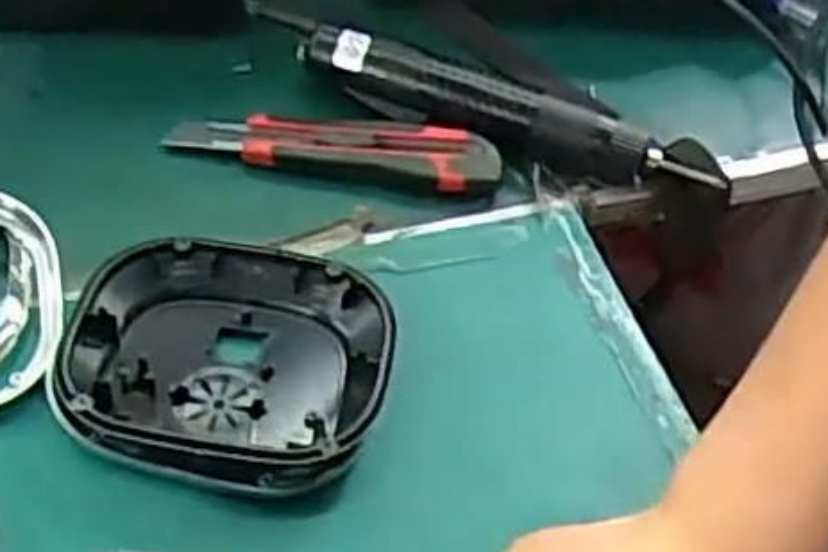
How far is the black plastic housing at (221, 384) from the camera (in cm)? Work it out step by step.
Edge pixels: (50, 371), (392, 371)
Actual span across the line of sight: about 15.3 cm
Apparent span = 392 - 50 = 342 px
Focal length: about 1140 px
Distance = focal length * actual span / apparent span = 1140 * 15.3 / 342 = 51.0 cm
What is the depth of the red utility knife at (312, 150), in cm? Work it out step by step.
Edge pixels: (173, 127), (501, 176)
Actual span across the line of sight: about 18.1 cm
Apparent span = sqrt((501 - 173)^2 + (176 - 127)^2) = 332 px
Distance = focal length * actual span / apparent span = 1140 * 18.1 / 332 = 62.2 cm
